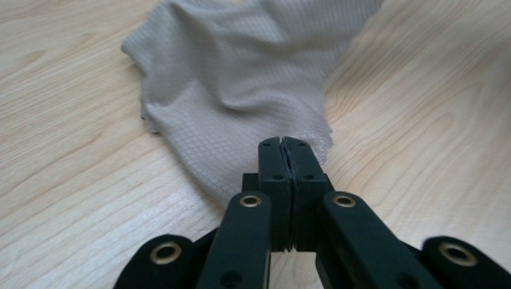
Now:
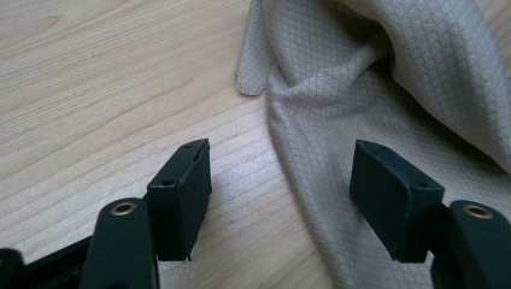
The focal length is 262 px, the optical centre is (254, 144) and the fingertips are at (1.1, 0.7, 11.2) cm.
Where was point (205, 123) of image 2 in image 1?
[113, 176]
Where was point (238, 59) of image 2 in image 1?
[144, 110]
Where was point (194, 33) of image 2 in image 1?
[103, 88]
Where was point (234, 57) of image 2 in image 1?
[141, 108]
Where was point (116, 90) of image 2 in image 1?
[23, 154]
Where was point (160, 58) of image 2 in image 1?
[69, 116]
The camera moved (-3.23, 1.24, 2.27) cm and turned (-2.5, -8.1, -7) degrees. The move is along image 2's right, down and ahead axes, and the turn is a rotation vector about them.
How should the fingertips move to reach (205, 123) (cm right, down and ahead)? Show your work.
Same point in image 1: (113, 176)
Lens distortion: small
Without the rotation = (113, 176) rotated by (2.5, 8.1, 7) degrees = (156, 149)
Parallax in x = 156 - 205 = -49 px
Pixels from centre = 156 - 254 = -98 px
Depth = (focal length * move right - pixels from centre * move ahead) / parallax = (262 * (-3.23) - (-98) * 2.27) / (-49) = (-846.26 - (-222.46)) / (-49) = -623.8 / (-49) = 12.7 cm
Right of the camera = (x - centre x) * depth / focal length = (205 - 254) * 12.7 / 262 = -2.4 cm
Down from the camera = (y - centre y) * depth / focal length = (123 - 144) * 12.7 / 262 = -1.0 cm
Offset = (right, down, depth) - fingertips = (-2.4, -1.0, 12.7) - (1.1, 0.7, 11.2) = (-3.5, -1.7, 1.5) cm
Between the fingers? no
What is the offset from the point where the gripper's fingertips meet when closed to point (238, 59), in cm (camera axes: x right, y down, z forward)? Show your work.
Same point in image 1: (144, 110)
Lens distortion: small
Without the rotation = (144, 110) rotated by (2.5, 8.1, 7) degrees = (190, 90)
Parallax in x = 190 - 238 = -48 px
Pixels from centre = 190 - 254 = -64 px
Depth = (focal length * move right - pixels from centre * move ahead) / parallax = (262 * (-3.23) - (-64) * 2.27) / (-48) = (-846.26 - (-145.28)) / (-48) = -700.98 / (-48) = 14.6 cm
Right of the camera = (x - centre x) * depth / focal length = (238 - 254) * 14.6 / 262 = -0.9 cm
Down from the camera = (y - centre y) * depth / focal length = (59 - 144) * 14.6 / 262 = -4.7 cm
Offset = (right, down, depth) - fingertips = (-0.9, -4.7, 14.6) - (1.1, 0.7, 11.2) = (-2.0, -5.4, 3.4) cm
Between the fingers? no
